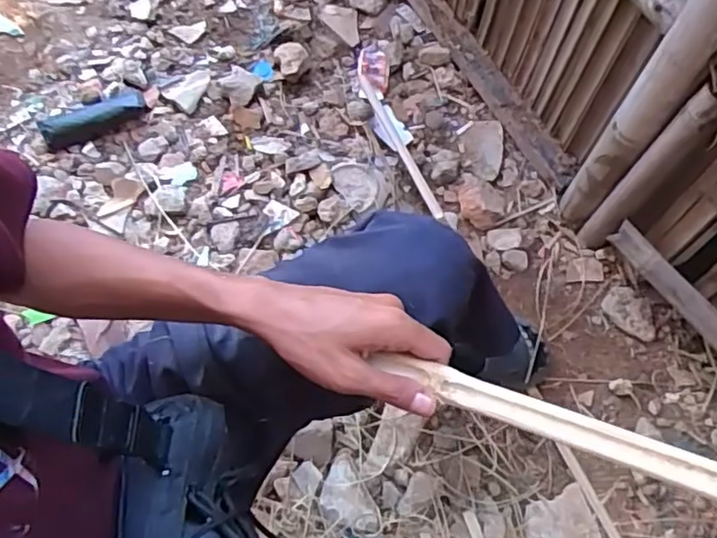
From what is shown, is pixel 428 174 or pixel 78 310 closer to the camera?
pixel 78 310

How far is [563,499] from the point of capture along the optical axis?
98.7cm

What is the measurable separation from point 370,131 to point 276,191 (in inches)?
9.53

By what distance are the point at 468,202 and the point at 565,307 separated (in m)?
0.27

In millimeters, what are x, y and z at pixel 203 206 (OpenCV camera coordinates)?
(-305, -123, 1222)

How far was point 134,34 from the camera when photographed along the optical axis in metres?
1.43

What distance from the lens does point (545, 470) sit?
1012mm

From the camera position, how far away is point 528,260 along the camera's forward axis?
118.5 centimetres

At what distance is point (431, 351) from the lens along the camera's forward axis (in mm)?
450

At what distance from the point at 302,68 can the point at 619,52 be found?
0.67m

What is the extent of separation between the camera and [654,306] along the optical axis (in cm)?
113.4

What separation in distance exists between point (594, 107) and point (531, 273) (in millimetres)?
325

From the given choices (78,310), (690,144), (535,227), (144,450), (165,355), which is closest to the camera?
(144,450)

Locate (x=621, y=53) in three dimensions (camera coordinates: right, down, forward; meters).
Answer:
(0.430, -0.353, 1.012)

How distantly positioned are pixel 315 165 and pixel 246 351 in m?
0.72

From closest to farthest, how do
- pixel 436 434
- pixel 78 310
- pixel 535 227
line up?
pixel 78 310 → pixel 436 434 → pixel 535 227

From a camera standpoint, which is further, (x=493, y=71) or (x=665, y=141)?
(x=493, y=71)

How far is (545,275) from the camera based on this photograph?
3.863 feet

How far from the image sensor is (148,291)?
47.7 cm

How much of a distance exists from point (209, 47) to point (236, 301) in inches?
44.84

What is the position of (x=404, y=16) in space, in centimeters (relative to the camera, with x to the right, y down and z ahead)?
(10.7, -58.6, 143.6)

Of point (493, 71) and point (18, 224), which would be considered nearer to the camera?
point (18, 224)

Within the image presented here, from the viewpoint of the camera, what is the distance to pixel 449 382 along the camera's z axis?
443mm
